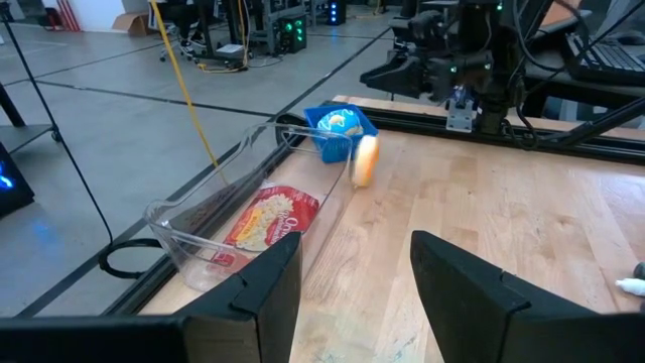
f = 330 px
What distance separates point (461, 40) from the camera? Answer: 19.6 in
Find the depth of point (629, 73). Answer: 27.5 in
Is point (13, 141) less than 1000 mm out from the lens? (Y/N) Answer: N
